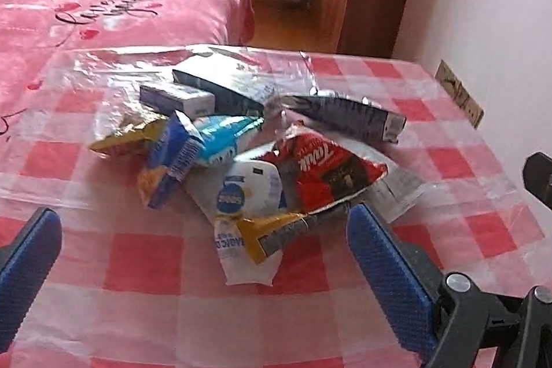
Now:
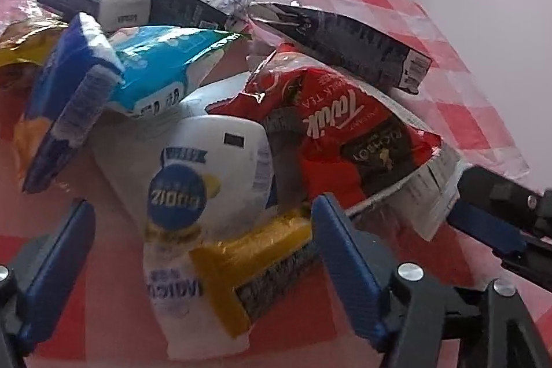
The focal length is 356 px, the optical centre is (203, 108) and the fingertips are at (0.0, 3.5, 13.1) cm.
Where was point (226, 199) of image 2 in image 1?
[255, 199]
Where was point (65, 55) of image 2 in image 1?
[172, 135]
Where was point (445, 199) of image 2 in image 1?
[402, 204]
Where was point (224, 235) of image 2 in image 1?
[254, 216]
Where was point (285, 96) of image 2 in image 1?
[289, 150]
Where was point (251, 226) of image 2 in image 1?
[269, 214]
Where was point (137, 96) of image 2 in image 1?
[210, 154]
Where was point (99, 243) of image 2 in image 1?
[189, 235]
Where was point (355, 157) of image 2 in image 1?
[329, 180]
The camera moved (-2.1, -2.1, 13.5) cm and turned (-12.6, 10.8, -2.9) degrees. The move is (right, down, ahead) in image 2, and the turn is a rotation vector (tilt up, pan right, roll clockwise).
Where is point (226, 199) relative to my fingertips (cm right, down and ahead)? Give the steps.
Match in image 1: (255, 199)
Lens distortion: small
Corrected for the turn = (255, 199) rotated by (12.6, -10.8, 2.9) degrees = (184, 119)
Disparity in y = 119 - 199 = -80 px
Pixels from centre = 119 - 108 = 11 px
Depth = (focal length × move down - pixels from centre × move ahead) / disparity = (356 × (-2.1) - 11 × 13.5) / (-80) = (-747.6 - 148.5) / (-80) = -896.1 / (-80) = 11.2 cm
Right of the camera = (x - centre x) × depth / focal length = (226 - 203) × 11.2 / 356 = 0.7 cm
Down from the camera = (y - centre y) × depth / focal length = (199 - 108) × 11.2 / 356 = 2.9 cm
Offset = (right, down, depth) - fingertips = (0.7, 2.9, 11.2) - (0.0, 3.5, 13.1) = (0.7, -0.6, -1.9) cm
Between the fingers? maybe
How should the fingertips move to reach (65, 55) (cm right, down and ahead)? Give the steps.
Match in image 1: (172, 135)
Lens distortion: too large to triangulate
Depth ≈ 13.1 cm
Right of the camera ≈ -5.4 cm
Down from the camera ≈ -2.1 cm
Offset = (right, down, depth) - fingertips = (-5.4, -2.1, 13.1) - (0.0, 3.5, 13.1) = (-5.4, -5.6, 0.0) cm
Between the fingers? no
